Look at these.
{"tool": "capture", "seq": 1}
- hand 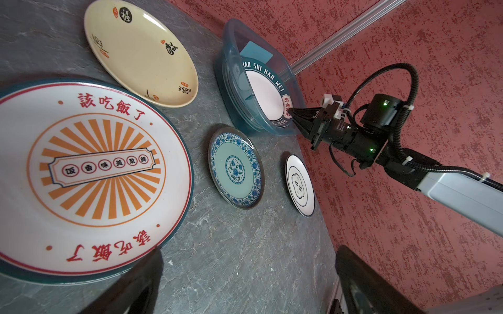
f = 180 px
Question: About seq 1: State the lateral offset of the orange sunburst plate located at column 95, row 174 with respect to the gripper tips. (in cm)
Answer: 15.1 cm to the left

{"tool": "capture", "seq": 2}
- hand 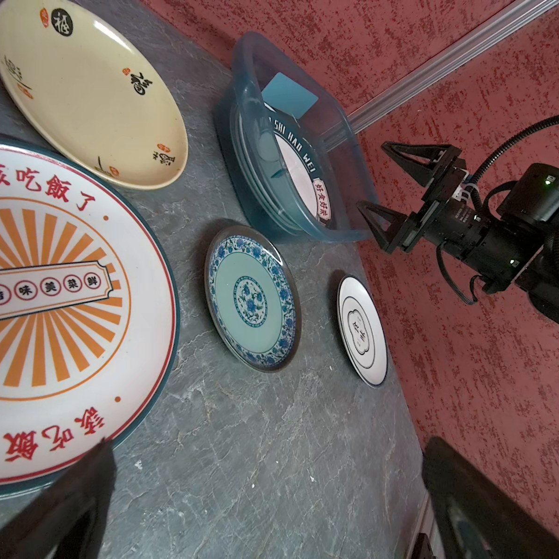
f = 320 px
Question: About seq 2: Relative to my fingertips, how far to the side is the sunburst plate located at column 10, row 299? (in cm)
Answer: 14.4 cm to the left

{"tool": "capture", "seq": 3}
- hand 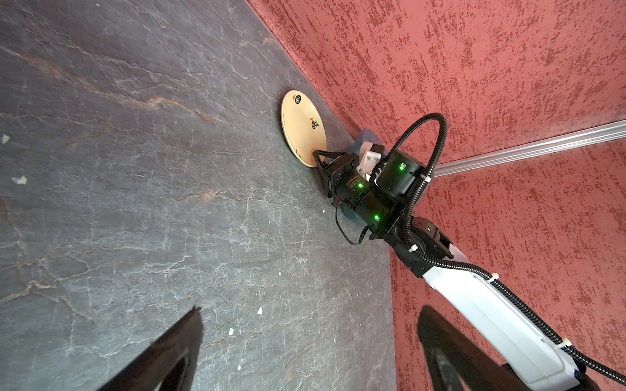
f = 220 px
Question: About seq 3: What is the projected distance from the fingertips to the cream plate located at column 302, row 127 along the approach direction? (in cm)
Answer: 42.6 cm

